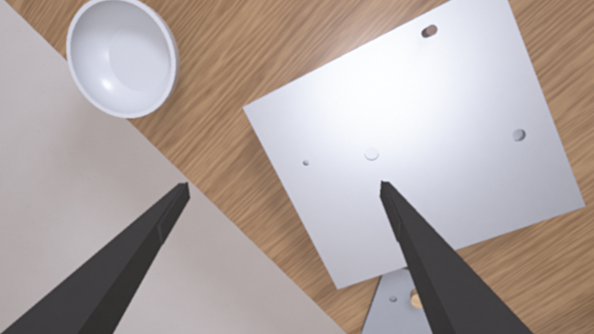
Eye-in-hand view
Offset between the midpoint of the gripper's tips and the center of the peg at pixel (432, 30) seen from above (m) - 0.11 meters
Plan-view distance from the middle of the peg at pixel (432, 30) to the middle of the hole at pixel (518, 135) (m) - 0.09 meters
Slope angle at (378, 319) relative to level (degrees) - 0 deg
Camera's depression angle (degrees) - 69 deg
